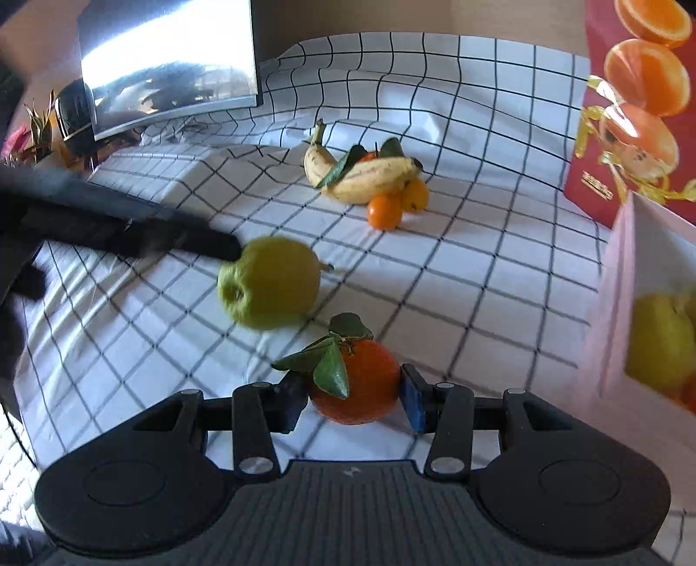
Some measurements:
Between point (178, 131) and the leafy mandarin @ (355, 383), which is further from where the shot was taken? point (178, 131)
